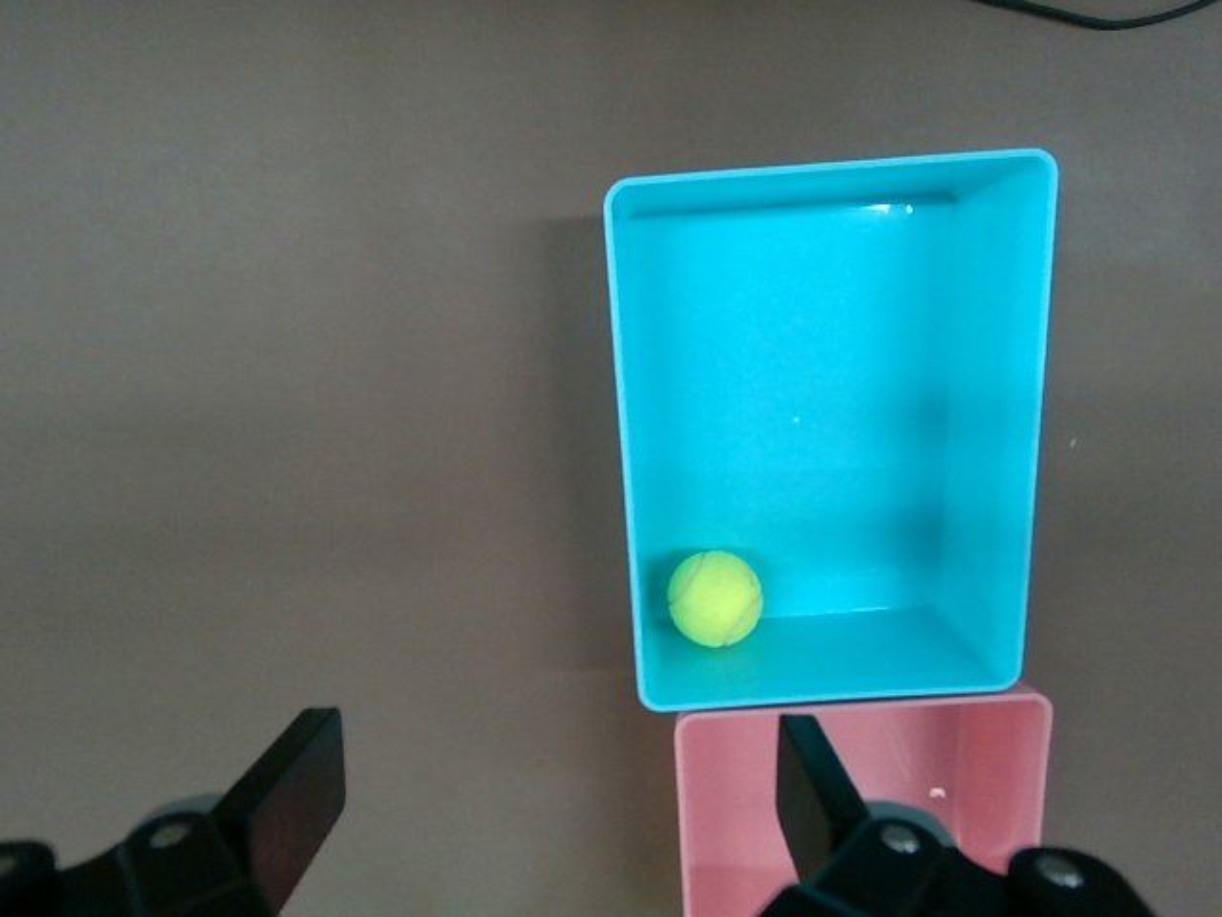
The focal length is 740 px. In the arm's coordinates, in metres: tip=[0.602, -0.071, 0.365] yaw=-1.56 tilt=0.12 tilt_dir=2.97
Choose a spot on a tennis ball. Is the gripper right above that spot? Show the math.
Tennis ball: at (715, 593)
Going straight down, the gripper lands at: (606, 425)
Error right in the image ≈ 0.073 m
Error up in the image ≈ -0.105 m
Image right, in the arm's axes = (cos(yaw), sin(yaw)) = (cos(-1.56), sin(-1.56)) = (0.011, -1.000)
Image up, in the arm's axes = (-sin(yaw), cos(yaw)) = (1.000, 0.011)
Move = error right · image right + error up · image up = 0.073 · (0.011, -1.000) + (-0.105) · (1.000, 0.011) = (-0.104, -0.074) m
Target = tip + move = (0.602, -0.071) + (-0.104, -0.074) = (0.498, -0.145) m
Length of the move = √((-0.104)² + (-0.074)²) = 0.128 m
Lined up (within 0.02 m)? 0.128 ≥ 0.02, so no
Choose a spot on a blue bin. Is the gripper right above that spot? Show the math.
Blue bin: at (829, 325)
Going straight down, the gripper lands at: (606, 425)
Error right in the image ≈ 0.154 m
Error up in the image ≈ 0.068 m
Image right, in the arm's axes = (cos(yaw), sin(yaw)) = (cos(-1.56), sin(-1.56)) = (0.011, -1.000)
Image up, in the arm's axes = (-sin(yaw), cos(yaw)) = (1.000, 0.011)
Move = error right · image right + error up · image up = 0.154 · (0.011, -1.000) + 0.068 · (1.000, 0.011) = (0.070, -0.153) m
Target = tip + move = (0.602, -0.071) + (0.070, -0.153) = (0.672, -0.224) m
Length of the move = √(0.070² + (-0.153)²) = 0.168 m
Lined up (within 0.02 m)? 0.168 ≥ 0.02, so no
